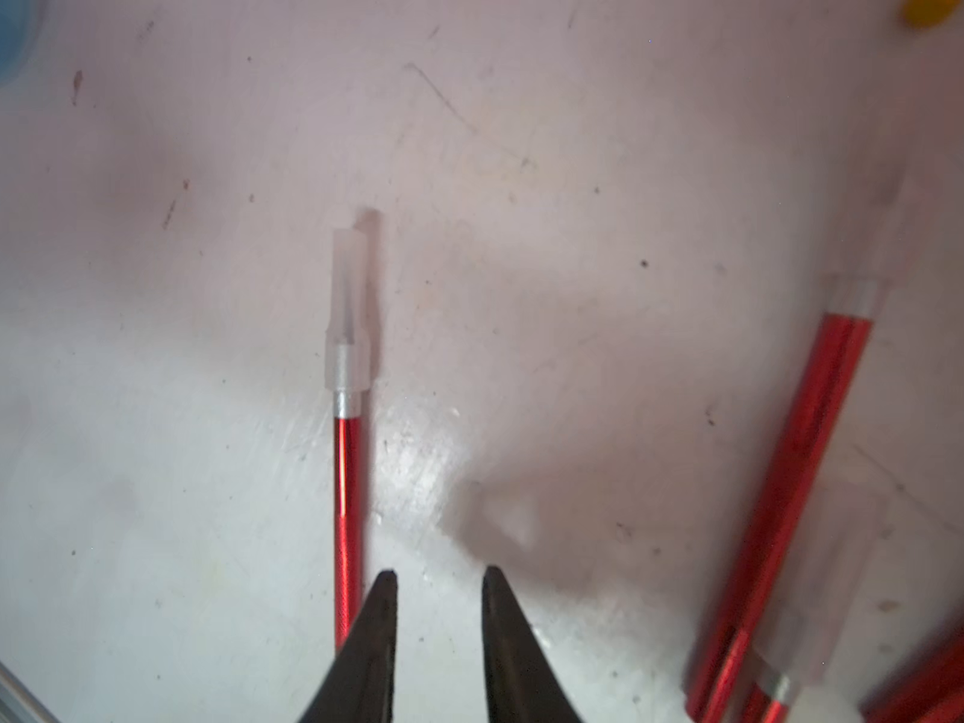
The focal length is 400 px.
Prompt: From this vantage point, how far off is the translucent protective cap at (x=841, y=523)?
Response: about 9.1 cm

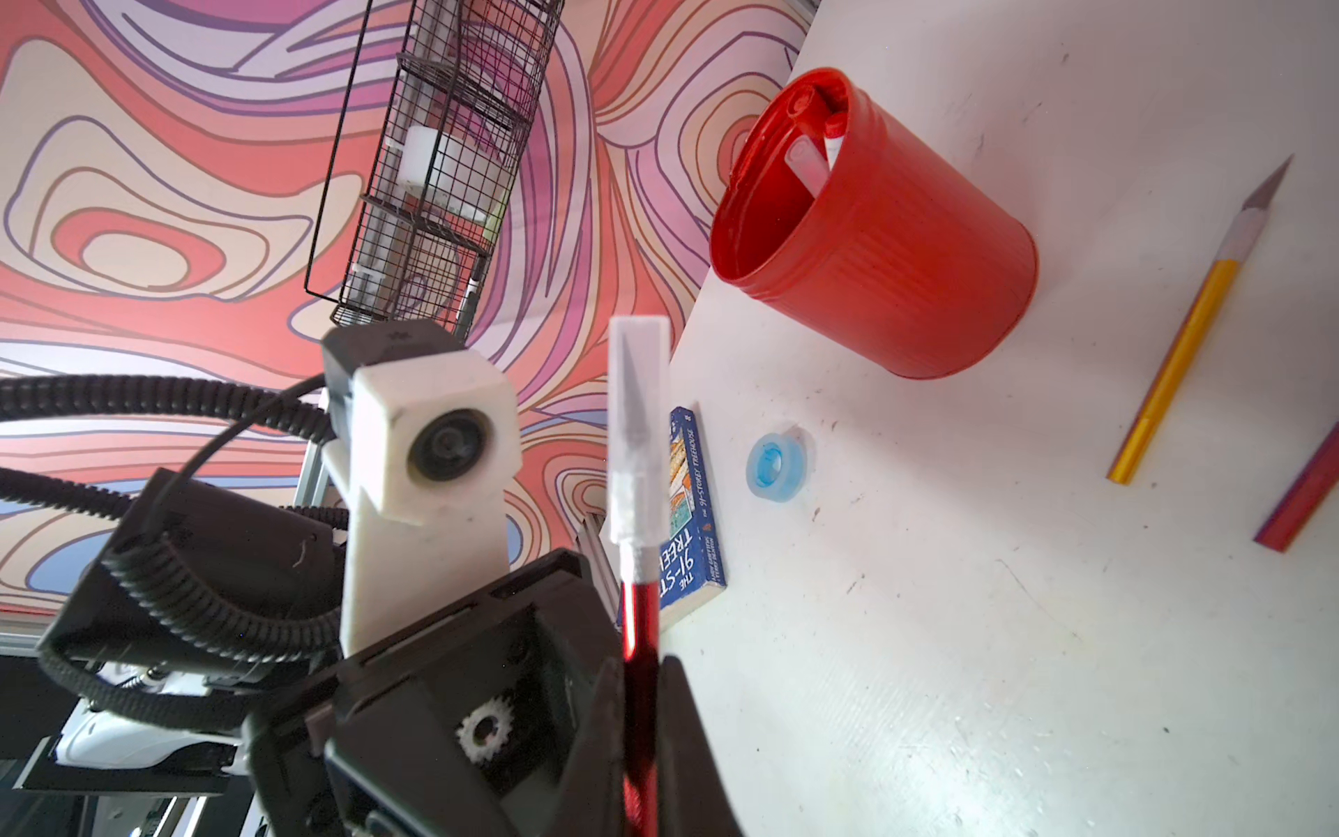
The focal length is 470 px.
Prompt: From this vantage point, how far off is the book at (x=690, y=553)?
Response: about 43.6 cm

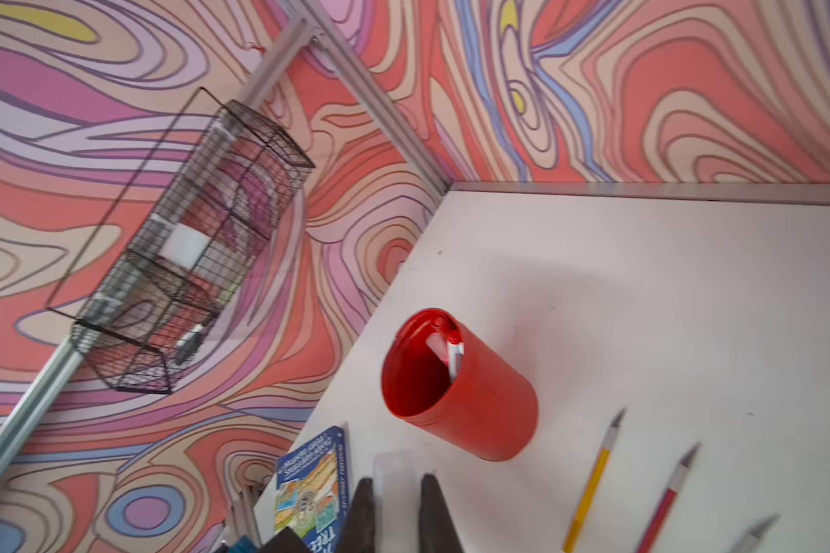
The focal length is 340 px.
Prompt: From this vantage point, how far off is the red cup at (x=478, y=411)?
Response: about 31.5 cm

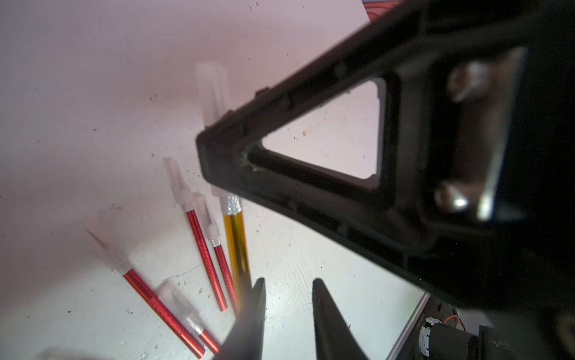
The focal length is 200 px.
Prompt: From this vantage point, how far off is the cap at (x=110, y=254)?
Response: about 16.0 cm

